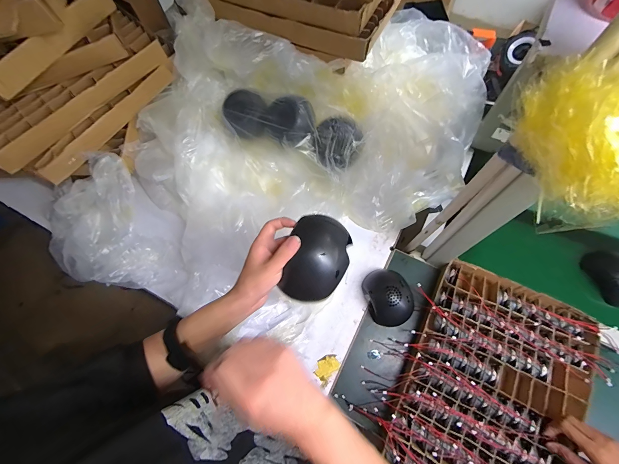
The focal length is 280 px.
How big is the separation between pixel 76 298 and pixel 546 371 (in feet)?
6.584

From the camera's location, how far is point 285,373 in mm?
268

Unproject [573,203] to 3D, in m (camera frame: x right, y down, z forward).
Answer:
(0.209, -0.022, 0.223)

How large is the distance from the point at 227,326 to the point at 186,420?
4.66 inches

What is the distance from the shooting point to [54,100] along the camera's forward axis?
638 millimetres

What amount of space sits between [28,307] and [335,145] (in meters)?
1.828

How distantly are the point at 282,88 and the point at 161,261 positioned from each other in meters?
0.558

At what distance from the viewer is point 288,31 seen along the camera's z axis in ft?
2.282

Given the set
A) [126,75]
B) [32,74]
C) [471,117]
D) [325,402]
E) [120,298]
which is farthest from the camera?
[120,298]

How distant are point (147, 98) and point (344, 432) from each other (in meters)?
0.854

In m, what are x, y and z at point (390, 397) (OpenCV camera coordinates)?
(0.166, 0.340, 0.578)

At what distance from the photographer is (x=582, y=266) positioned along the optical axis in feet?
2.253

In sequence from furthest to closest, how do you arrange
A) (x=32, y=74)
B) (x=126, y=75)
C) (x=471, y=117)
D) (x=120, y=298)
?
(x=120, y=298), (x=471, y=117), (x=126, y=75), (x=32, y=74)

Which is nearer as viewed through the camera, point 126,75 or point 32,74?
point 32,74

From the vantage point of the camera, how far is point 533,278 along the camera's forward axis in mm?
678

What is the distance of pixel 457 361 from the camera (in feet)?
1.917

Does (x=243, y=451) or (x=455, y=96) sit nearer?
(x=243, y=451)

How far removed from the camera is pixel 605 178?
0.205 meters

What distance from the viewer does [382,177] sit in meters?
0.681

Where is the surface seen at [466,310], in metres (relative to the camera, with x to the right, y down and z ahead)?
(0.346, 0.173, 0.620)

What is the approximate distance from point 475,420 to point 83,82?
3.639 ft

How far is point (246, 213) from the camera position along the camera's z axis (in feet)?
2.258

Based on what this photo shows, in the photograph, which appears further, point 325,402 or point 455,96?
point 455,96
